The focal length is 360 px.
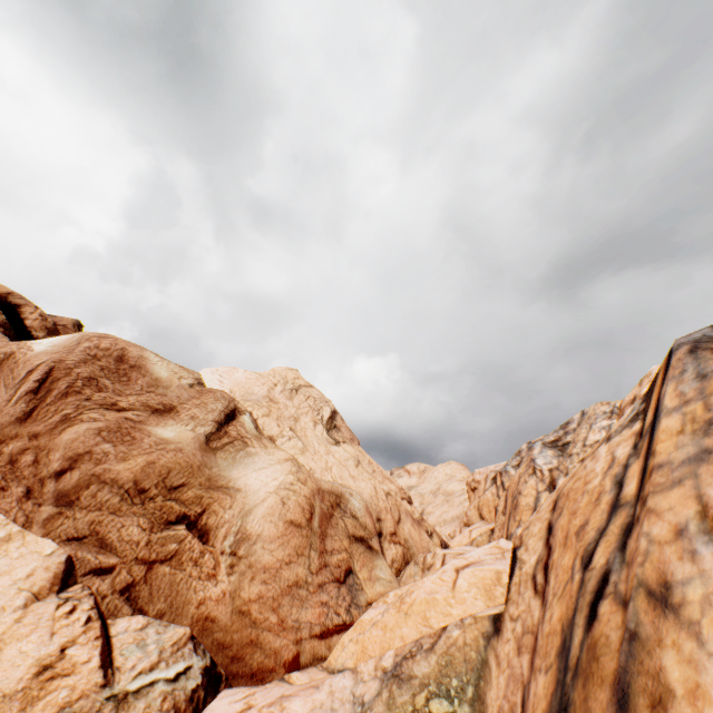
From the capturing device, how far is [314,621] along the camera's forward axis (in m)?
12.2

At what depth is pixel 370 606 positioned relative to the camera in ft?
44.0

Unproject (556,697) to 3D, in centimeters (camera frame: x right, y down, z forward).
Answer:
(208, 355, 371)

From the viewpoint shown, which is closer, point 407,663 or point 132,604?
point 407,663

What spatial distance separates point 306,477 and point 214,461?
148 inches

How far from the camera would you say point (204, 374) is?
27.4 metres

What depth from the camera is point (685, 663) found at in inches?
87.6

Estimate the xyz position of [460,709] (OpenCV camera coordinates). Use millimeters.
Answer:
(1961, 6638, 6711)

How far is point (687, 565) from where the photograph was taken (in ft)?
8.36

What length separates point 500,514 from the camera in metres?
32.5

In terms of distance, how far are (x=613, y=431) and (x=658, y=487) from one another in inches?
129

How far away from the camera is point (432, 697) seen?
7.07m

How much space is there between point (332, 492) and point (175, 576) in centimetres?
679

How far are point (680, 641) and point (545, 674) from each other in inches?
112

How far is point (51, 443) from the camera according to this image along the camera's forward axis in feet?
39.8

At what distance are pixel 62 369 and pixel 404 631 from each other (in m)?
15.4

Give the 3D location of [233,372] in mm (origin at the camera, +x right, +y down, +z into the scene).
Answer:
(-9631, 1264, 27891)

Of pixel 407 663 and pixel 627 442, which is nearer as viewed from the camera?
pixel 627 442

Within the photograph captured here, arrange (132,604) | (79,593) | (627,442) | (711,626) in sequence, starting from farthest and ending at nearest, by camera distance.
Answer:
(132,604) → (79,593) → (627,442) → (711,626)

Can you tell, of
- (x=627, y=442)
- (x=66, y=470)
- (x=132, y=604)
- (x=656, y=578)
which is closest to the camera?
(x=656, y=578)

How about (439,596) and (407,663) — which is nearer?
(407,663)

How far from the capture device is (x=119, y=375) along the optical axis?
1490cm

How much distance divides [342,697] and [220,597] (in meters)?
4.93
